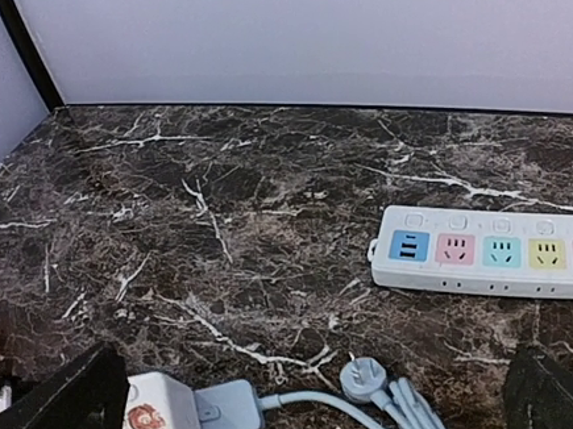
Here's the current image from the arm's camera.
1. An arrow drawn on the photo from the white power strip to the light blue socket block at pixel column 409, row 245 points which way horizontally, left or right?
Left.
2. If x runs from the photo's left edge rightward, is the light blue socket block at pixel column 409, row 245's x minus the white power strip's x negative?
Yes.
